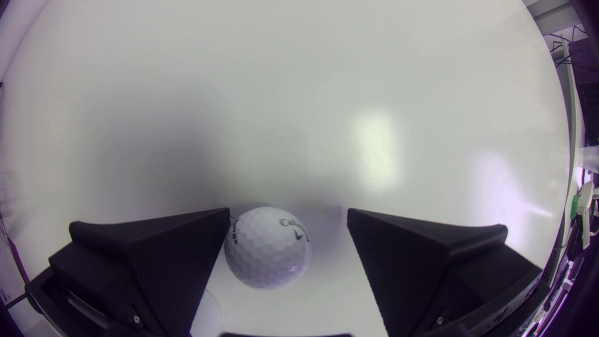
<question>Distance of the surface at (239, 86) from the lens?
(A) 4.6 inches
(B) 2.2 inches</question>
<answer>(A) 4.6 inches</answer>
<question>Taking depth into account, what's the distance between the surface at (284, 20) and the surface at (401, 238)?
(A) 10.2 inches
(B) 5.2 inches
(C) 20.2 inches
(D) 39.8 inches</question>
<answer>(B) 5.2 inches</answer>
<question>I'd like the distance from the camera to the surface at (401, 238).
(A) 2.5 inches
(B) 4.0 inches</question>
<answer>(A) 2.5 inches</answer>
